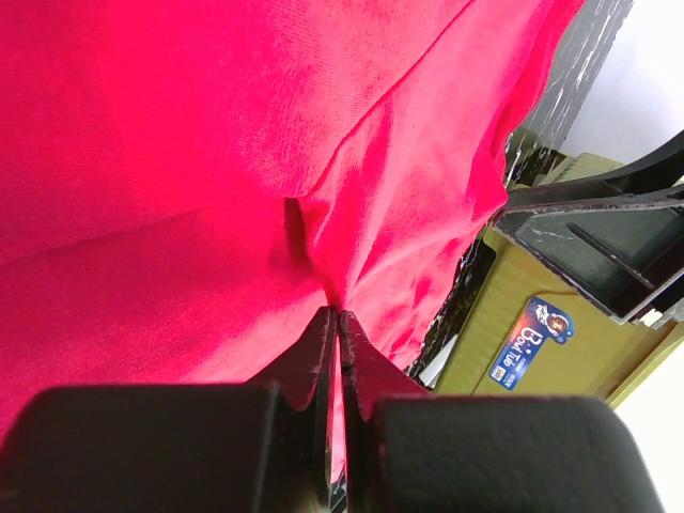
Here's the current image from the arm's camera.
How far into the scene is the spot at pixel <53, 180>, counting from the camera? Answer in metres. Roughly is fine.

0.07

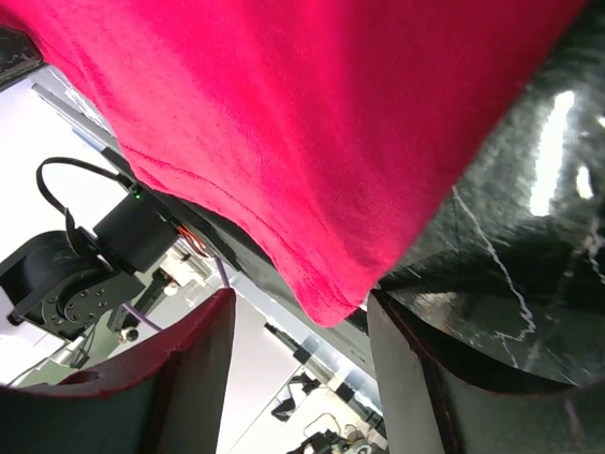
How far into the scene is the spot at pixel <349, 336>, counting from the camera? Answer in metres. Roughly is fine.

0.27

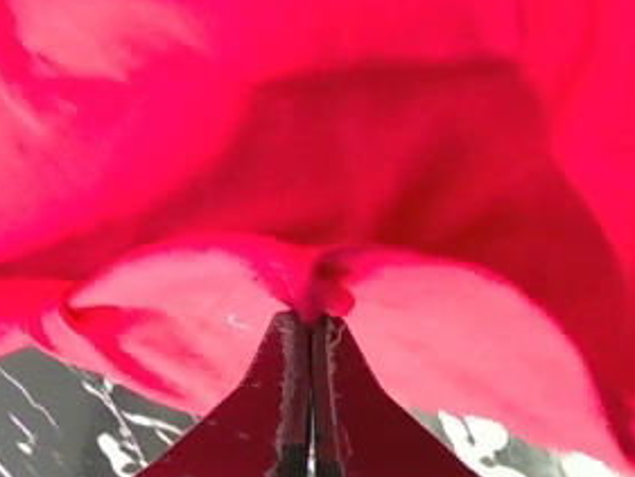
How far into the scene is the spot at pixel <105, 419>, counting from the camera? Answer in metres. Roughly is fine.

0.38

